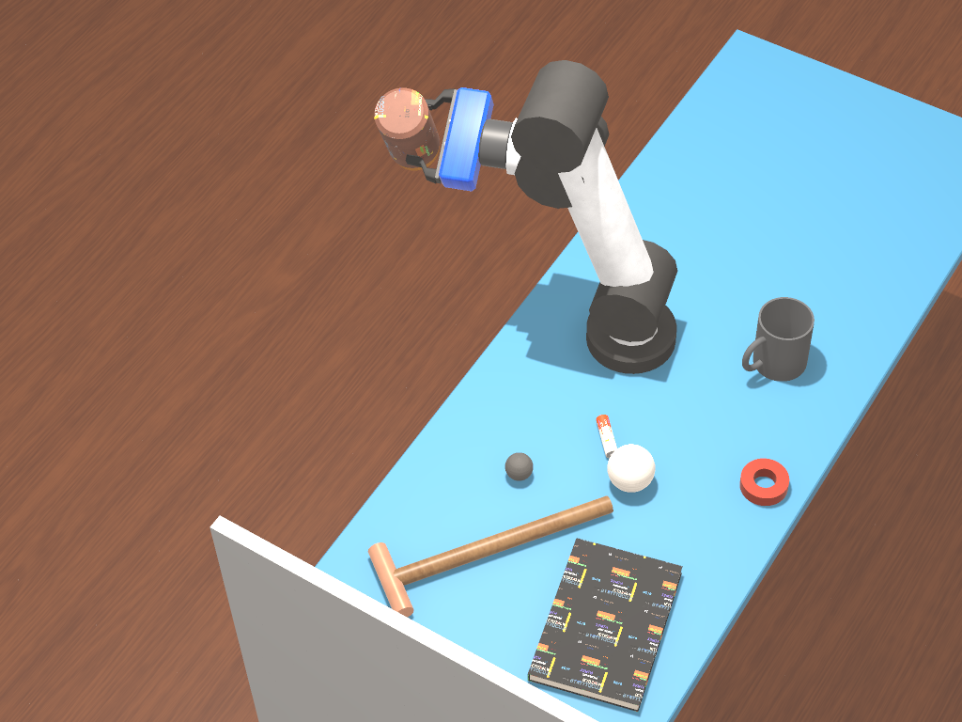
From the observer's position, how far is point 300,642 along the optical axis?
245.9 cm

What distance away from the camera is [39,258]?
410.8 centimetres

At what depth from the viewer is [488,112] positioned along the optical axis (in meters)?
2.676

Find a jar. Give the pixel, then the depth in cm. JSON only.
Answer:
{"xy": [407, 127], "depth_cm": 262.3}

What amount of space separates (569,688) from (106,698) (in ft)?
4.029

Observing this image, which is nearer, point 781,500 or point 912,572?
point 781,500

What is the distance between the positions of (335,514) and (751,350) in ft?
3.833

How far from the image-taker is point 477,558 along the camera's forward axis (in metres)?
2.656

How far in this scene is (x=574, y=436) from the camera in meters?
2.791

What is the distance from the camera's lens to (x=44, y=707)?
11.351ft

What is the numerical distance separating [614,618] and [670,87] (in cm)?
203.5

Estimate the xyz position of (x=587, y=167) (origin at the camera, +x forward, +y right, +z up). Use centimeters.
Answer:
(259.3, 14.2, 25.7)

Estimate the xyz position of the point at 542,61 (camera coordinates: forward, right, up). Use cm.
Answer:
(443.0, 14.0, 68.1)

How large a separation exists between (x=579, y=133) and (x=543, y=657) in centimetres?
68.5

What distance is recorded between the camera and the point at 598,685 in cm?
252.6

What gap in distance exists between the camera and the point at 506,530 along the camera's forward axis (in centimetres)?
267.1

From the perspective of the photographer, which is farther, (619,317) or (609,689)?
(619,317)

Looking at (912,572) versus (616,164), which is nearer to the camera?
(912,572)
